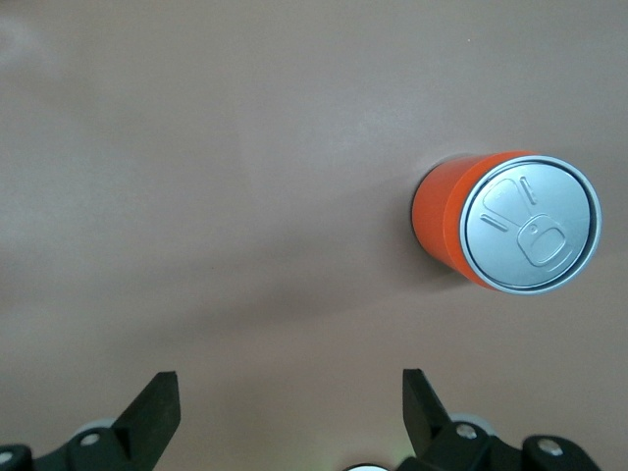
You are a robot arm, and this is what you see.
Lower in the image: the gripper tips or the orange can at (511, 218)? the gripper tips
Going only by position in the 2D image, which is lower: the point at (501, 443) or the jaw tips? the point at (501, 443)
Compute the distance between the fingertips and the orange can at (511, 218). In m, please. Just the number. 0.380
